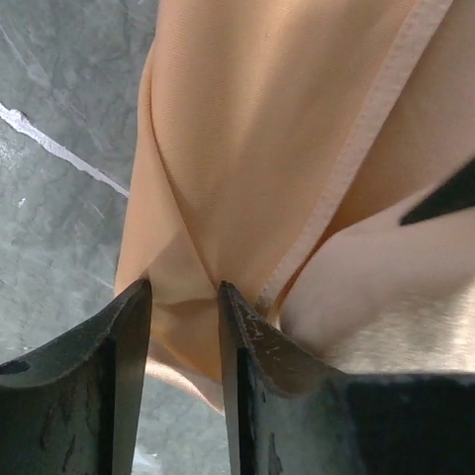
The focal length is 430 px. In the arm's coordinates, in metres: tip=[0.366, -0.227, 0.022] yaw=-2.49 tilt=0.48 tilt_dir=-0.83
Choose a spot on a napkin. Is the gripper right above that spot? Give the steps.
Napkin: at (258, 130)
Going straight down, the gripper lands at: (183, 290)
Offset right in the picture ≈ 0.023 m
Offset up in the picture ≈ 0.055 m
Picture right, in the arm's axes = (cos(yaw), sin(yaw)) = (cos(-2.49), sin(-2.49)) = (-0.795, -0.606)
Picture up, in the arm's axes = (-sin(yaw), cos(yaw)) = (0.606, -0.795)
Move = offset right × picture right + offset up × picture up = 0.023 × (-0.795, -0.606) + 0.055 × (0.606, -0.795) = (0.015, -0.058) m
New position = tip + move = (0.366, -0.227) + (0.015, -0.058) = (0.381, -0.285) m
Length of the move = √(0.015² + (-0.058)²) = 0.060 m
Lined up (within 0.02 m)? 0.060 ≥ 0.02, so no
